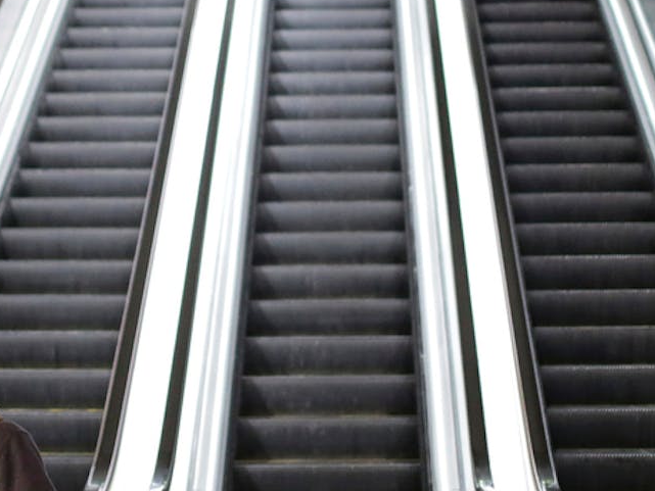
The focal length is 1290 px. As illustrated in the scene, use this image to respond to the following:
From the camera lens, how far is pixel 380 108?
27.1 ft

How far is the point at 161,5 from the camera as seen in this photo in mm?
9451

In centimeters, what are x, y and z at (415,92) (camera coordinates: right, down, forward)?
(52, -92, 791)

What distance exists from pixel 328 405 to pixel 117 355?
1424mm

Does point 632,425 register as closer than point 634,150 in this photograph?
Yes

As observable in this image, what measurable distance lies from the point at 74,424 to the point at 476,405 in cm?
199

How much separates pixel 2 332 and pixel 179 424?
1.86 m

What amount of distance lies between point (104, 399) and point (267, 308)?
103cm

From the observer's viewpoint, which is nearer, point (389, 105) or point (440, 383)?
point (440, 383)

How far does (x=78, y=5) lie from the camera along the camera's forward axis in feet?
30.9

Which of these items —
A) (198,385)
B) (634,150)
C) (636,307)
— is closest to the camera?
(198,385)

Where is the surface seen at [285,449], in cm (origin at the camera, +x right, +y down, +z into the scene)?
(-19, 91, 571)

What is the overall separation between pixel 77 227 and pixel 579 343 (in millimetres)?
2861

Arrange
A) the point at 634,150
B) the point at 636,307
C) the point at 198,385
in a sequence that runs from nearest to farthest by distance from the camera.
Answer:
1. the point at 198,385
2. the point at 636,307
3. the point at 634,150

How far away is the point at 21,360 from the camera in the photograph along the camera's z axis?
242 inches

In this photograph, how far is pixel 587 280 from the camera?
664 centimetres

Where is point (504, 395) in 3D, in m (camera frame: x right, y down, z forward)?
(0.65, 0.56, 4.87)

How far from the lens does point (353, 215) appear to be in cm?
728

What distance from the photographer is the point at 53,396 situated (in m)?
5.87

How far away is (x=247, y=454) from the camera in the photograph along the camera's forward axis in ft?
18.7

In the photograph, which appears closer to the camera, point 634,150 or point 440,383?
point 440,383

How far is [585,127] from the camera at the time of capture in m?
7.84

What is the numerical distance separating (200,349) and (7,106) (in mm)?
2782
